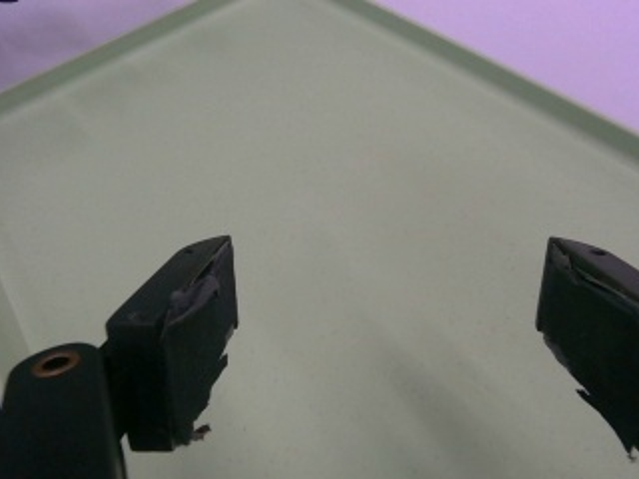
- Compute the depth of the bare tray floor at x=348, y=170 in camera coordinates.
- 219 millimetres
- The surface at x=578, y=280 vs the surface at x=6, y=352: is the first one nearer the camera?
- yep
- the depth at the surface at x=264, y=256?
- 198 millimetres
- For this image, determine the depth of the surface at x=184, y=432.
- 71 millimetres
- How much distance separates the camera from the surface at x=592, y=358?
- 75 millimetres
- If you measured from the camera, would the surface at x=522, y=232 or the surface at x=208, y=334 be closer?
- the surface at x=208, y=334
